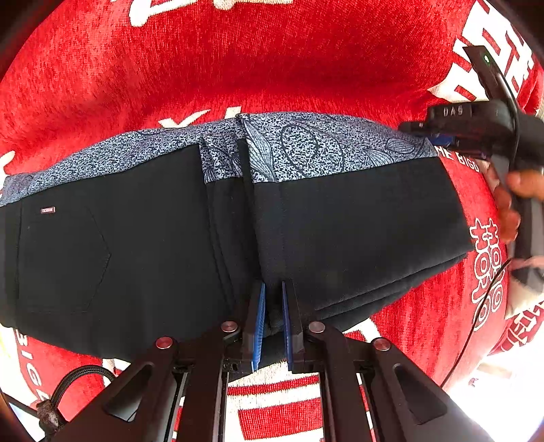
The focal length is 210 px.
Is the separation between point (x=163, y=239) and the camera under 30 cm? Yes.
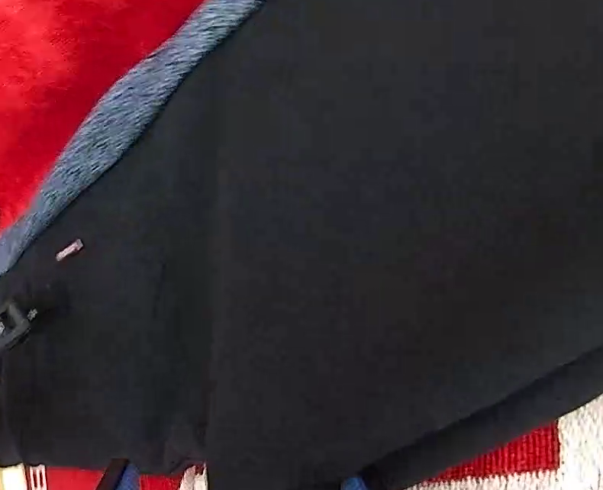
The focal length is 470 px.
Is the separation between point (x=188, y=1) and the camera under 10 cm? No.
